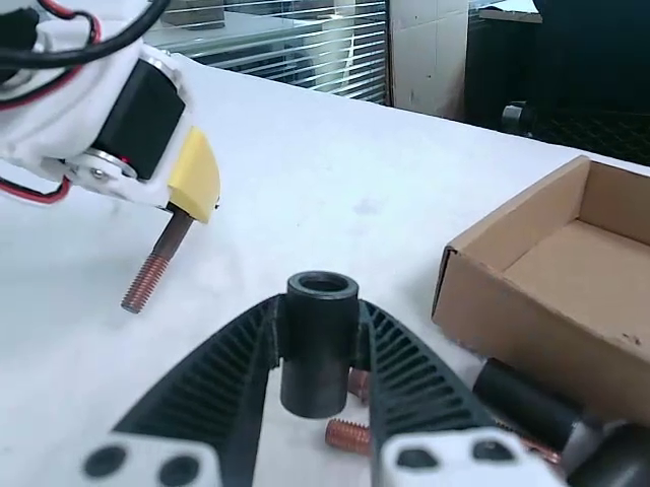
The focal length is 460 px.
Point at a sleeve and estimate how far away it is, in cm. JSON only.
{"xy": [320, 350], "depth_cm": 12.2}
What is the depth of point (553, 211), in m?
0.273
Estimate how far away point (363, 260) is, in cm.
27.4
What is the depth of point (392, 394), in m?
0.092
